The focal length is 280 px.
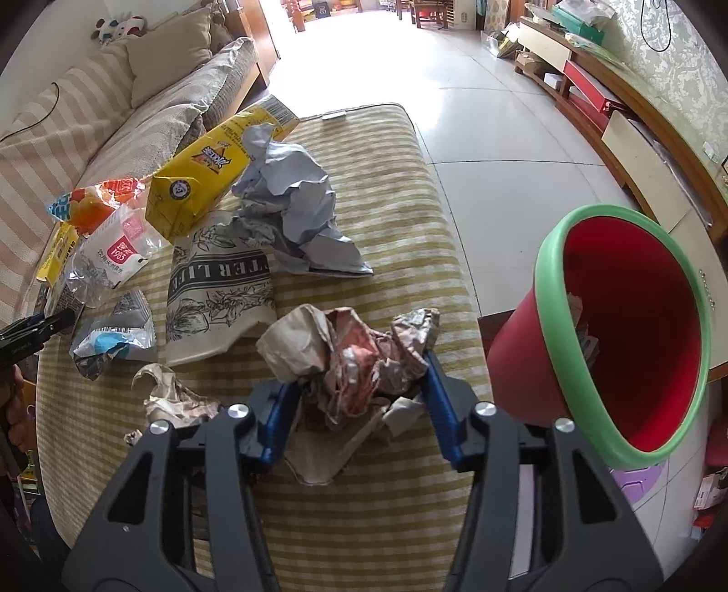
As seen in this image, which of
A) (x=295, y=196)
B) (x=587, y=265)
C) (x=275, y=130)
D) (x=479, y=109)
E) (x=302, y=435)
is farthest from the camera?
(x=479, y=109)

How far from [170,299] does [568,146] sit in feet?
4.319

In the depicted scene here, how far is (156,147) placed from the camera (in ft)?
1.649

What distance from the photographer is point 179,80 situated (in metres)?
0.796

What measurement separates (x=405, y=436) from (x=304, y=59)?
2301mm

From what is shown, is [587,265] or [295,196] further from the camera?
[587,265]

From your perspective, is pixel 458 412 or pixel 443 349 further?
pixel 443 349

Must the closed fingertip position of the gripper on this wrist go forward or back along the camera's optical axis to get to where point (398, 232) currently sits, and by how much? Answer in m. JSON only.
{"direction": "forward", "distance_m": 0.042}

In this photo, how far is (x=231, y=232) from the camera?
14.0 cm

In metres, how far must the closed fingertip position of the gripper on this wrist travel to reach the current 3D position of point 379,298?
0.040

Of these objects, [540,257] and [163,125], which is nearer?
[540,257]

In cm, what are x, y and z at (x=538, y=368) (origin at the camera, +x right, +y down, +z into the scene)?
(14.1, 6.6, 18.6)

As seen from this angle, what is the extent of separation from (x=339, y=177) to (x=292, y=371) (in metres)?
0.156

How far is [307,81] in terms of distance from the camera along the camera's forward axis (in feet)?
4.232

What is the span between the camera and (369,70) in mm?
1257

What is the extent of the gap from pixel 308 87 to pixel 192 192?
1.539 meters

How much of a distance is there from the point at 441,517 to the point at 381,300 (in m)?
0.123

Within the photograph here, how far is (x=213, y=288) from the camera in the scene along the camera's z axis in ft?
0.434

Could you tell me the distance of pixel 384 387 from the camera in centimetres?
10.6

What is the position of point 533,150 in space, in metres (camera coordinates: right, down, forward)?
(0.640, -0.507, 0.817)

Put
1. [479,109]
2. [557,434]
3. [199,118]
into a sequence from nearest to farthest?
[557,434] < [199,118] < [479,109]

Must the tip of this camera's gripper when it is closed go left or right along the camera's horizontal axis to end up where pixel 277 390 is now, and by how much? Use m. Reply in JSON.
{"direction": "left", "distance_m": 0.031}

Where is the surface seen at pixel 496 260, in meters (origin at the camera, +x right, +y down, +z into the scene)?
(0.339, -0.064, 0.652)

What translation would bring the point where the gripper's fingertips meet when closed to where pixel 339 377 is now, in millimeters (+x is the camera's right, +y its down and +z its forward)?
(-9, -3, -31)

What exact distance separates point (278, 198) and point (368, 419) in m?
0.109

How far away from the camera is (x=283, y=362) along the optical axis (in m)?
0.098

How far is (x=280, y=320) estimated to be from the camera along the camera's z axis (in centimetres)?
10.3
